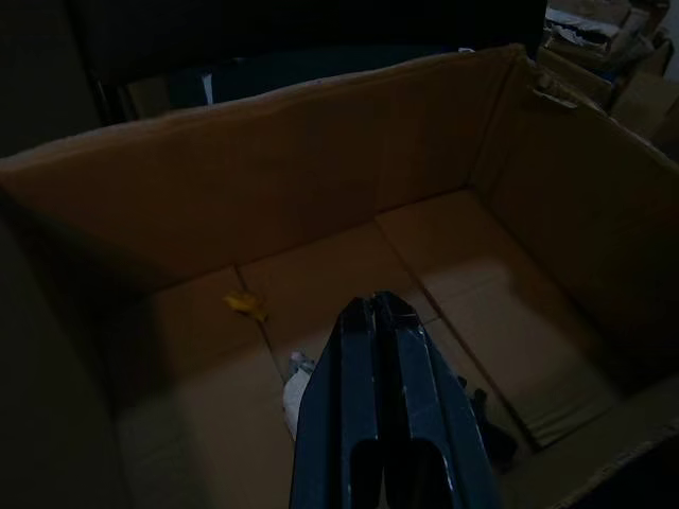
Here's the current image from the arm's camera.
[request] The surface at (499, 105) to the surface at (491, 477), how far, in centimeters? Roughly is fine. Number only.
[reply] 42
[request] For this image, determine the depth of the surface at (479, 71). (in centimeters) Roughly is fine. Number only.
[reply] 39
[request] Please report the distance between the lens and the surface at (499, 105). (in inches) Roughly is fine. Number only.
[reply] 17
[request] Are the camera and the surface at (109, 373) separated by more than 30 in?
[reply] Nope
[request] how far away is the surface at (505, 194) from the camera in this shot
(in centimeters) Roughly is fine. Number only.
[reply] 46
